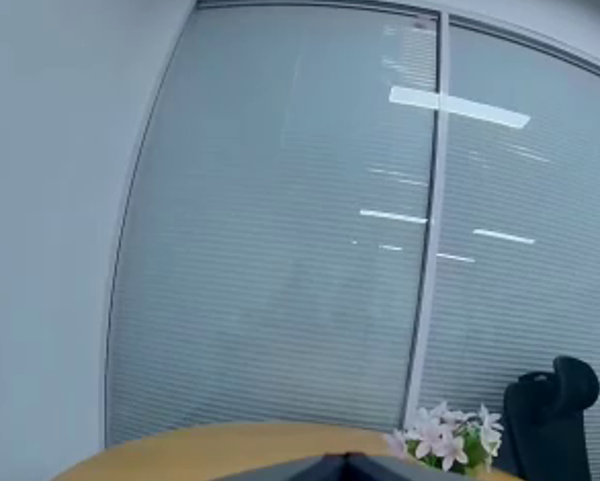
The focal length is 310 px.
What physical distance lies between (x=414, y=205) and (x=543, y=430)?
77.4 centimetres

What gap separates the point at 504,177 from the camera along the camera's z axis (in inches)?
37.29

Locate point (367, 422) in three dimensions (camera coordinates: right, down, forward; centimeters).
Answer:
(20.0, 55.5, 81.9)

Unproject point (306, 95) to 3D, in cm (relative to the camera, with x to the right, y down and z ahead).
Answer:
(1.4, -51.3, 108.1)

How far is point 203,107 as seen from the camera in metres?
1.114

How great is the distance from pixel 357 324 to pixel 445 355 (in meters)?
0.298

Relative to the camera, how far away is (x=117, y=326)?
3.200 feet

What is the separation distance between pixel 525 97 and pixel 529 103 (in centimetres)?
3.0

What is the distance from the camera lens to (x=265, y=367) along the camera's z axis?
2.926ft

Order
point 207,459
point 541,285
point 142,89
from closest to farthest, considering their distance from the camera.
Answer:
point 207,459 < point 541,285 < point 142,89

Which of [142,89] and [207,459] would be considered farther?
[142,89]

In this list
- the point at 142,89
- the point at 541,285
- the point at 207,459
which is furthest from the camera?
the point at 142,89

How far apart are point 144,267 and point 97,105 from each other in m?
0.587

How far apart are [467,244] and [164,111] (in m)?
1.167

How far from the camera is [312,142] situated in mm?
1037

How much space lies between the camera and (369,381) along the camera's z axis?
2.787 feet

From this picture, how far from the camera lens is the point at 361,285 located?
0.918 meters

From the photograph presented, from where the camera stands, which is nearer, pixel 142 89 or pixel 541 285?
pixel 541 285

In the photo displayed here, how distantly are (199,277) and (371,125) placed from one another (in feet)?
2.468

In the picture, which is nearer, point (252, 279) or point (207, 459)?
point (207, 459)

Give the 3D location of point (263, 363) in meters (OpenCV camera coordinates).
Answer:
(-0.120, 0.372, 0.895)

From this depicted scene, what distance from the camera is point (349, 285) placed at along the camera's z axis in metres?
0.922

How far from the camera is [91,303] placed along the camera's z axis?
93.8 cm
